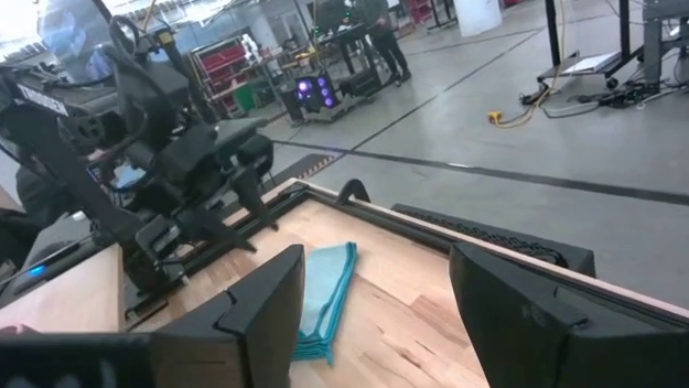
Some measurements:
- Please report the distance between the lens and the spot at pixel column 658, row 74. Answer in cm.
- Roughly 242.4cm
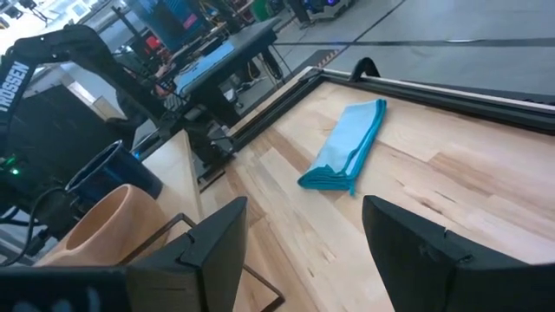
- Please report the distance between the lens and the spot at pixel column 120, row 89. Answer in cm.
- Roughly 59.2cm
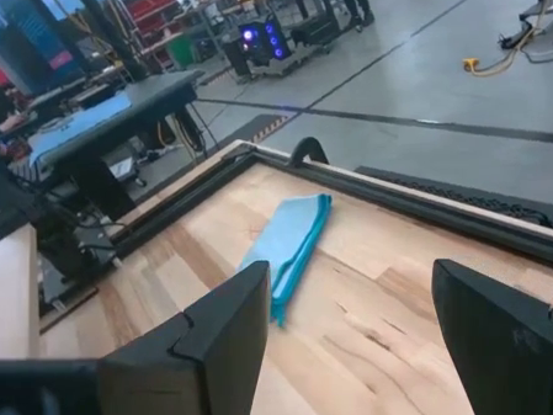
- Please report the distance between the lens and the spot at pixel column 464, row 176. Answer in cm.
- Roughly 189.4cm
